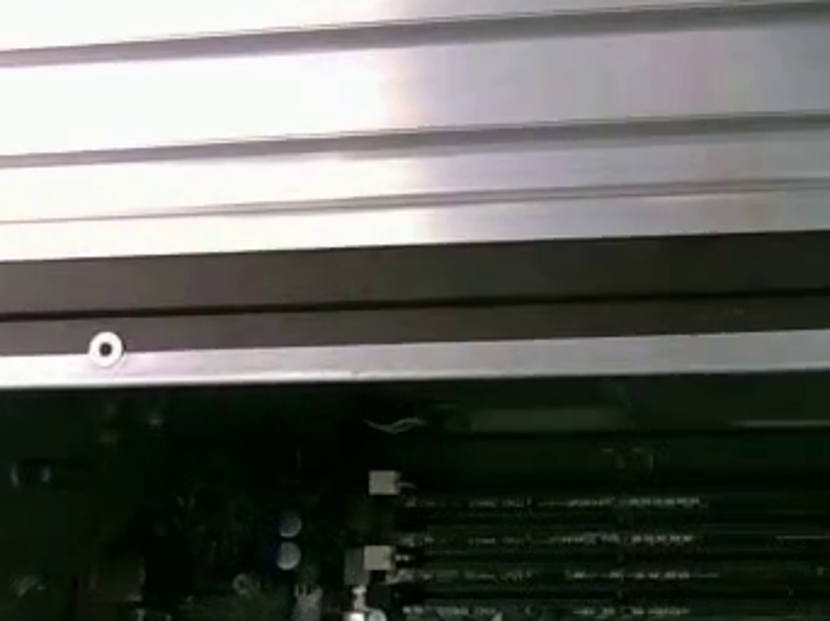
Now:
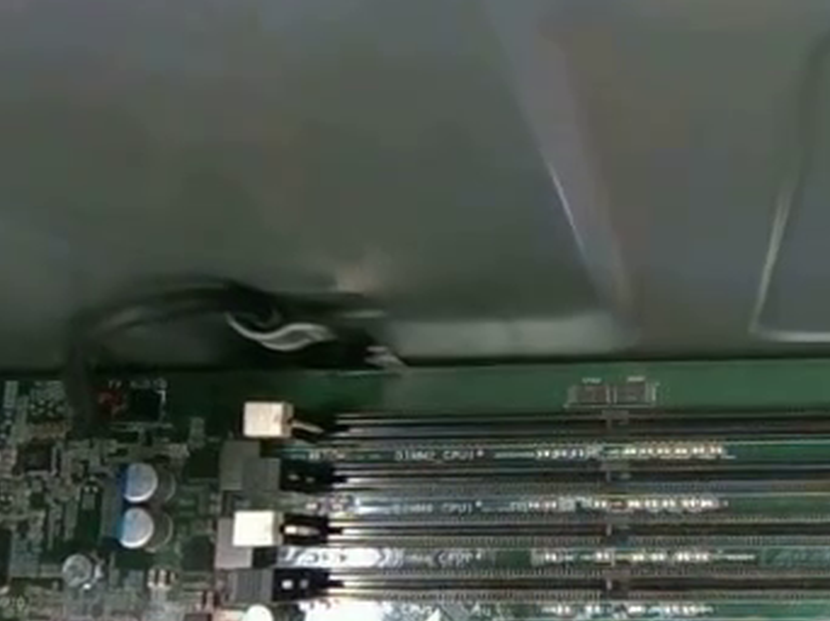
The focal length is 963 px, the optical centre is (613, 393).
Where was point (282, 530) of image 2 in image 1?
[393, 558]
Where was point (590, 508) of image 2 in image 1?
[606, 541]
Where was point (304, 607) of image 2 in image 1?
[407, 610]
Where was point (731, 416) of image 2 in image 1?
[704, 478]
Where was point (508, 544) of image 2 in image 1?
[549, 567]
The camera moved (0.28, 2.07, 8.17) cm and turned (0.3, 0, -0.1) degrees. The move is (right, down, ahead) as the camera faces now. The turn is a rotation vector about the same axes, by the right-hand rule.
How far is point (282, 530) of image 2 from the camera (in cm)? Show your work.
In image 1: (393, 558)
Lens distortion: small
Corrected for the turn = (393, 558) rotated by (-0.3, 0, 0.1) degrees = (393, 563)
Parallax in x = 393 - 282 = 111 px
Pixels from centre = 393 - 613 = -220 px
Depth = (focal length × move right - pixels from centre × move ahead) / parallax = (963 × 0.28 - (-220) × 8.17) / 111 = (269.64 - (-1797.4)) / 111 = 2067.04 / 111 = 18.6 cm
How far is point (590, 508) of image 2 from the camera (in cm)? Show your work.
In image 1: (606, 541)
Lens distortion: small
Corrected for the turn = (606, 541) rotated by (-0.3, 0, 0.1) degrees = (606, 546)
Parallax in y = 546 - 508 = 38 px
Pixels from centre = 546 - 393 = 153 px
Depth = (focal length × move down - pixels from centre × move ahead) / parallax = (963 × 2.07 - 153 × 8.17) / 38 = (1993.41 - 1250.01) / 38 = 743.4 / 38 = 19.6 cm
